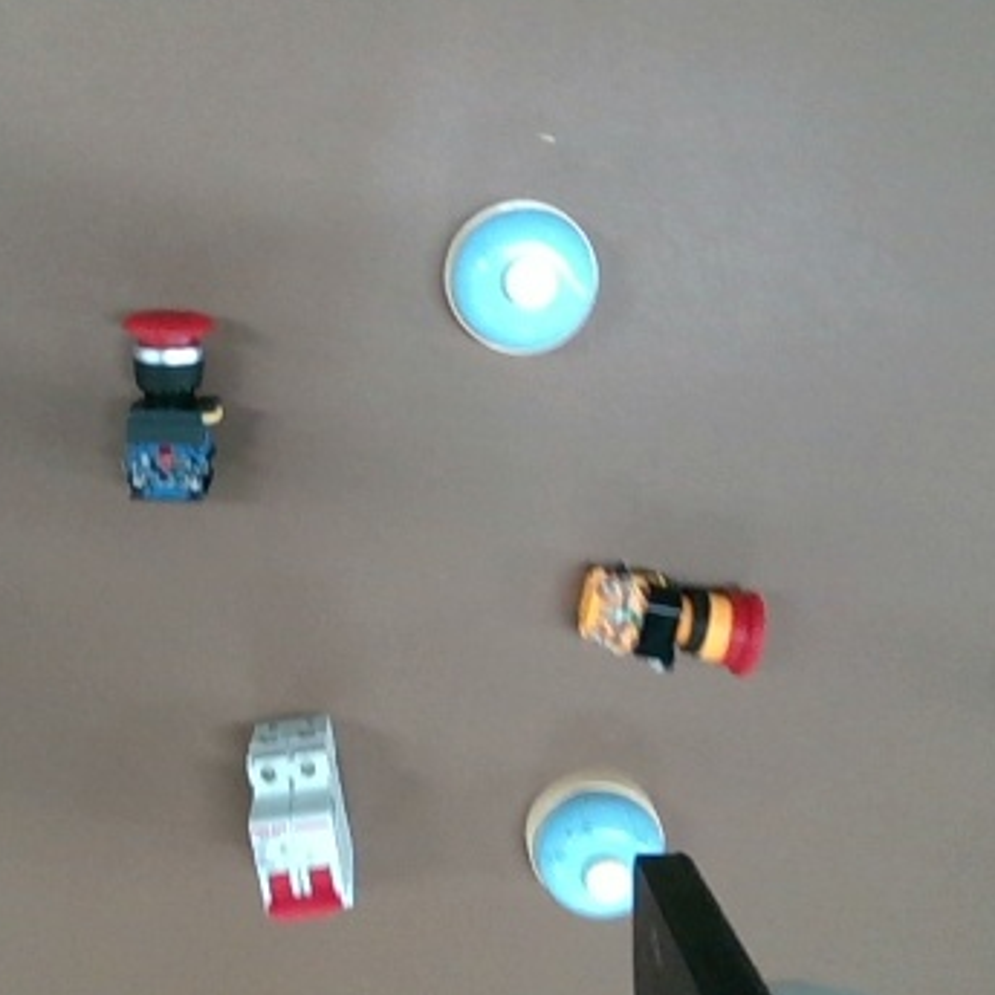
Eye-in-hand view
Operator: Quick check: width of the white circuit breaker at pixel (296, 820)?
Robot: It measures about 1.6 inches.
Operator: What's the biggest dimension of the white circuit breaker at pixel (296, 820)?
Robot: Probably 3.5 inches.
